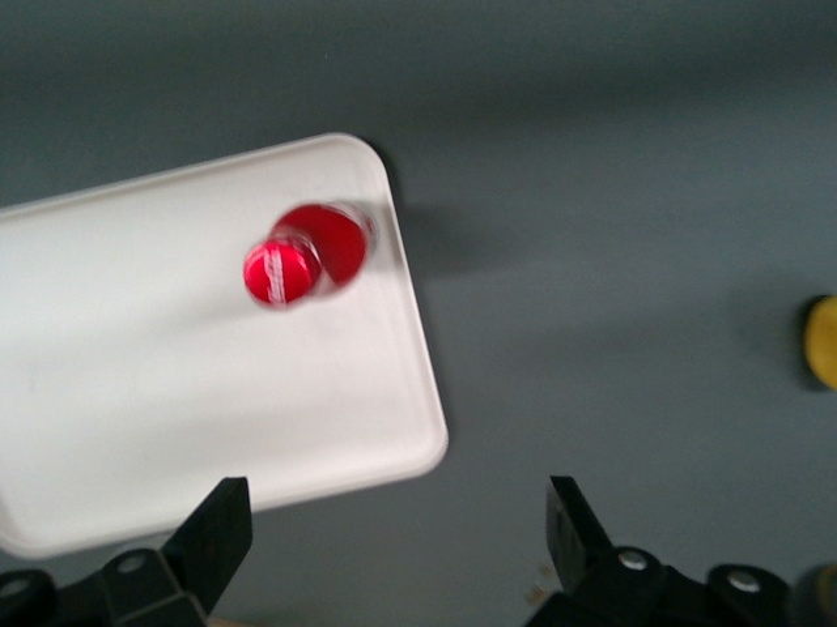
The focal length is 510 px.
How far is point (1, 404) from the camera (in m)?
0.379
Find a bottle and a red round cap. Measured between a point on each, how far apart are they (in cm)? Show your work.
Bottle: pixel (318, 247), depth ~ 21.1 cm
Red round cap: pixel (283, 268), depth ~ 19.5 cm
Offset in the image plane ~ 1.5 cm
Depth offset = 21.1 - 19.5 = 1.6 cm
Straight-line distance = sqrt(offset in the image plane**2 + depth offset**2) = sqrt(1.5**2 + 1.6**2) = 2.2 cm
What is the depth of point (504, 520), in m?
0.424
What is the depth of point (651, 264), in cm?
37.8
